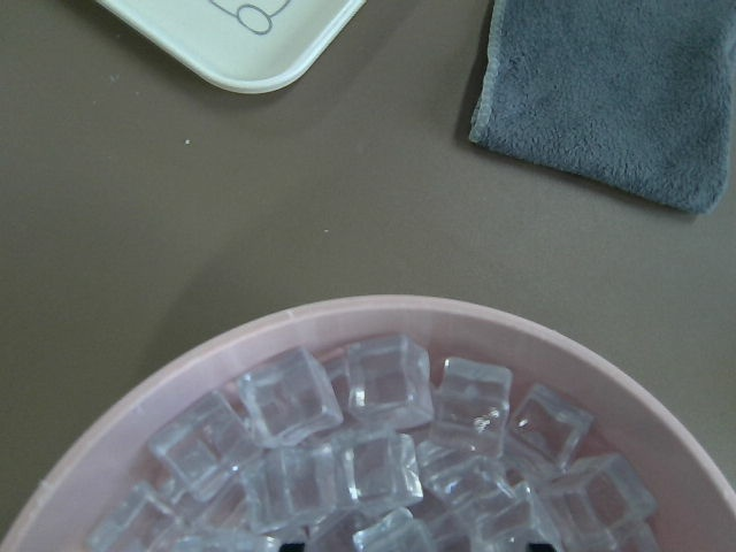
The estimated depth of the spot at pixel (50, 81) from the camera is 9.5 inches.
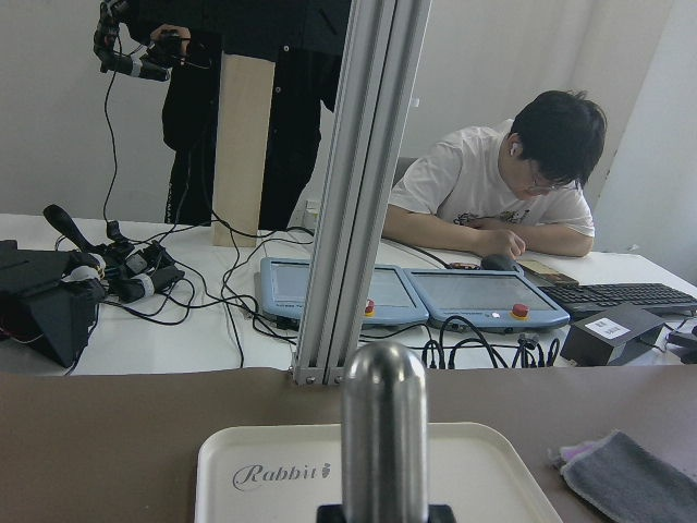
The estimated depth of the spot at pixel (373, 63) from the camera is 16.8 inches.
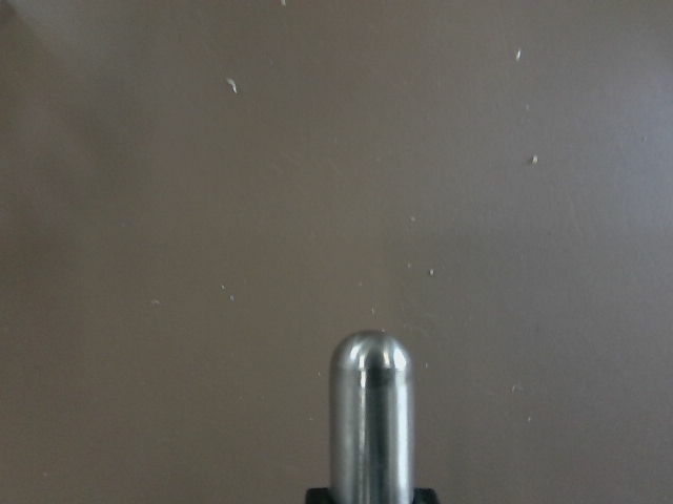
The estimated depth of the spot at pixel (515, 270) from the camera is 10.6 inches.
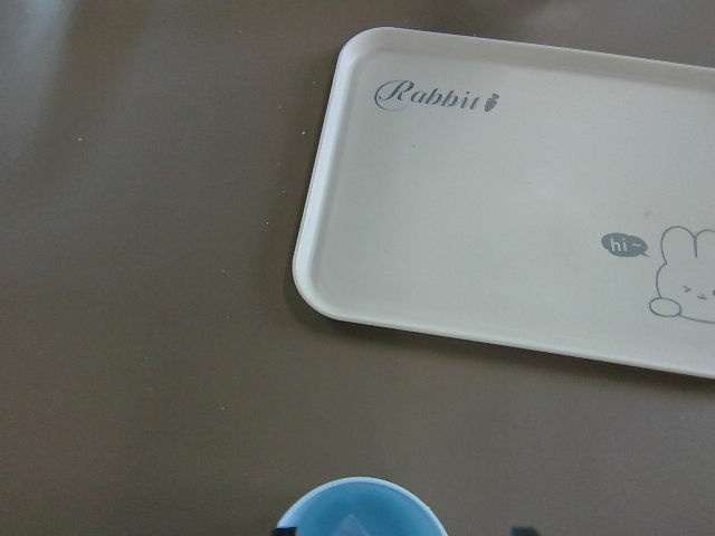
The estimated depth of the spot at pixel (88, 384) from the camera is 11.7 inches.
